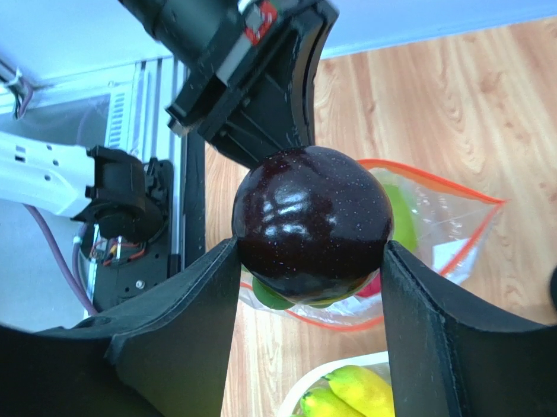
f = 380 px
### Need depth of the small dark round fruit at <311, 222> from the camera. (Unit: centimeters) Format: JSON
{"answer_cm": 12.7}

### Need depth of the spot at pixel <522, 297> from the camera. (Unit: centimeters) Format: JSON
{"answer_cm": 41.9}

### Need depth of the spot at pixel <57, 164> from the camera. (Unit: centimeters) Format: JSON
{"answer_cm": 39.6}

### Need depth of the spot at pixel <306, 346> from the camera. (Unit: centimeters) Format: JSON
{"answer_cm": 45.3}

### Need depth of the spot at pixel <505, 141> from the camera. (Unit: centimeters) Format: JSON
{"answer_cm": 49.2}

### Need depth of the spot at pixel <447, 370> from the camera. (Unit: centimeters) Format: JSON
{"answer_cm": 6.9}

